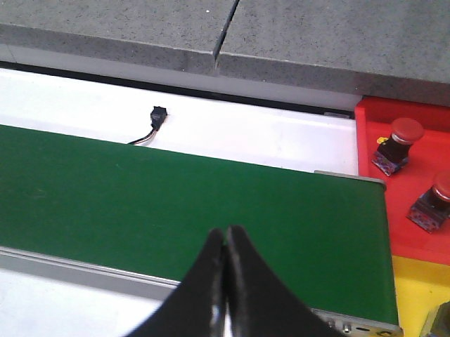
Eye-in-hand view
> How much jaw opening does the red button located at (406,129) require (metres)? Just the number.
0.036
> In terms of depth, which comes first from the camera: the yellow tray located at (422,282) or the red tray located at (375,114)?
yellow tray
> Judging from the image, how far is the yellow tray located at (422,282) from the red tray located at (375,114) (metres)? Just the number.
0.246
